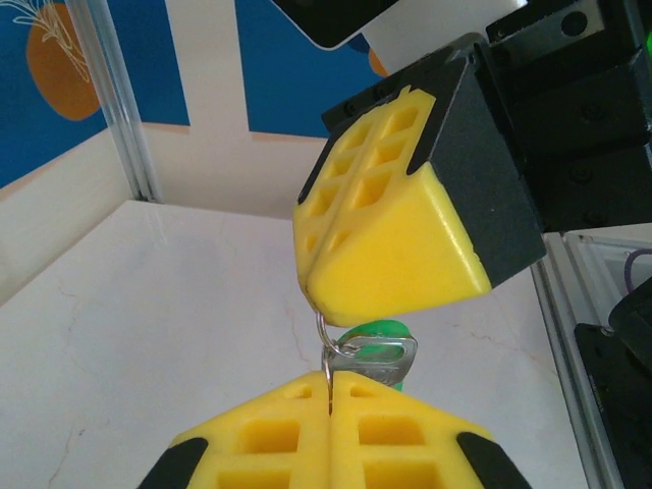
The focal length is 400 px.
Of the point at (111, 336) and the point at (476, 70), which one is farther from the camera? point at (111, 336)
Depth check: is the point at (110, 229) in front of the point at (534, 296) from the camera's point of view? Nope
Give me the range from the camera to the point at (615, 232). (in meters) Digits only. 0.633
